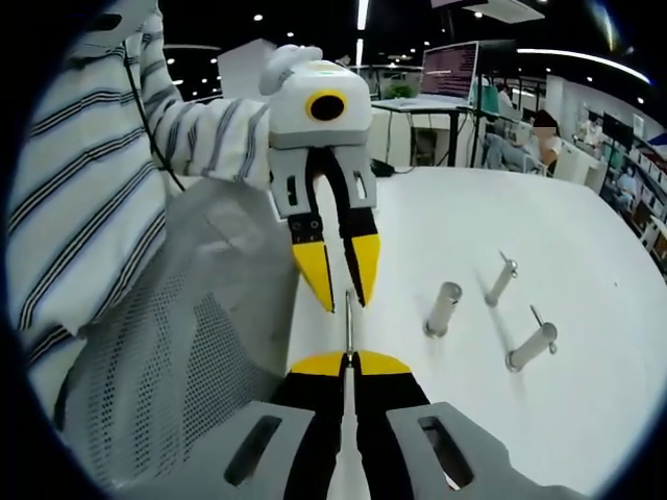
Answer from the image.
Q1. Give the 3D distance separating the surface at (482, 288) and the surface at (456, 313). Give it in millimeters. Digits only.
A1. 56

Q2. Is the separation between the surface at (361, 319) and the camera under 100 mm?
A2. No.

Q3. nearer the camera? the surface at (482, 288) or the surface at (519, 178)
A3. surface at (482, 288)

